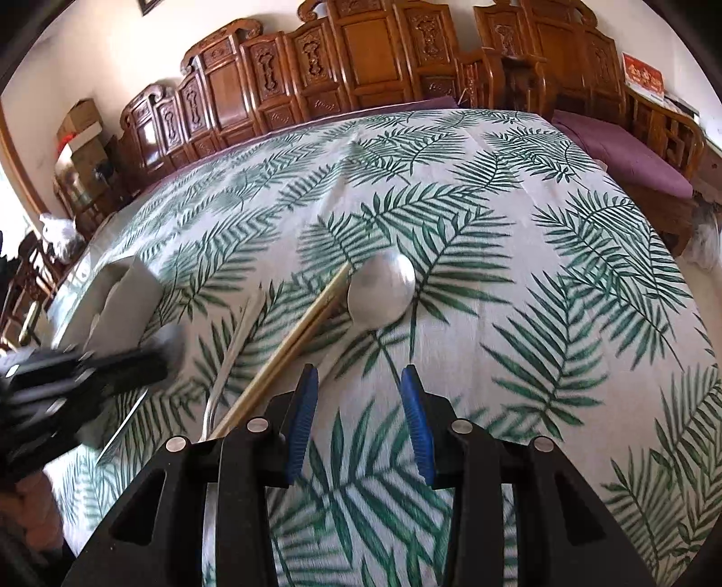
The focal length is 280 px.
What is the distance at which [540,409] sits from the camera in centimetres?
11.1

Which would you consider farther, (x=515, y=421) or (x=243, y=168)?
(x=243, y=168)

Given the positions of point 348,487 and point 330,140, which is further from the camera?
point 330,140

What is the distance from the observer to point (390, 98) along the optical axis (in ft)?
2.862

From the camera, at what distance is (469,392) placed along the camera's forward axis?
0.419ft

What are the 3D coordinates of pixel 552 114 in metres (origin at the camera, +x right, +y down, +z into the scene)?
(0.439, -0.434, 0.402)

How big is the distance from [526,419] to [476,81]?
82.0 cm

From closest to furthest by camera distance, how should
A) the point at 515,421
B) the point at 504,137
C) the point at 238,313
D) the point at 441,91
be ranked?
the point at 515,421 < the point at 238,313 < the point at 504,137 < the point at 441,91

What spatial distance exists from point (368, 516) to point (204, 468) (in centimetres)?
7.9

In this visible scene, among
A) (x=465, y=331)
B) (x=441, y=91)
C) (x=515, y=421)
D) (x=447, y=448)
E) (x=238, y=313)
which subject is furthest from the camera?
(x=441, y=91)

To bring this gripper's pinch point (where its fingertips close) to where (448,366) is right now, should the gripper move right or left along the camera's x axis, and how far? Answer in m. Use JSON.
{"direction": "right", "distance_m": 0.046}

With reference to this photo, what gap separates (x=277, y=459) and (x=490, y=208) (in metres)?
0.233

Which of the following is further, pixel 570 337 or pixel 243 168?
pixel 243 168

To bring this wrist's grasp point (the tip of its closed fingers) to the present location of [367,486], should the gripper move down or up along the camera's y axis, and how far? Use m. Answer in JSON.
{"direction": "down", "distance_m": 0.048}

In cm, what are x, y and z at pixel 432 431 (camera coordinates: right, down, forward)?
(2.2, 3.8, 7.6)

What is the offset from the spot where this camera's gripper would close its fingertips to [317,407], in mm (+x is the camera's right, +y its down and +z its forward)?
(-23, 19, 12)

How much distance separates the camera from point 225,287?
0.731ft

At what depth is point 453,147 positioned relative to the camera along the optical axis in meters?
0.298

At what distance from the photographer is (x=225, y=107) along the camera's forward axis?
3.209ft

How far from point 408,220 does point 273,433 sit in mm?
192

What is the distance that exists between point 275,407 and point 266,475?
0.029 m

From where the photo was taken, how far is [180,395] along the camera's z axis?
16.4 cm

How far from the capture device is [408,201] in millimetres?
237

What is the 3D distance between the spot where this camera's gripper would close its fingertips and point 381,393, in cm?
1.7

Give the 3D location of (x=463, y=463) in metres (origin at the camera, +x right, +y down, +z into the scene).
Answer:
(0.028, 0.043, 0.063)

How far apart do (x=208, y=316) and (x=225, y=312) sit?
0.018m

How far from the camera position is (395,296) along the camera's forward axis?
0.539 ft
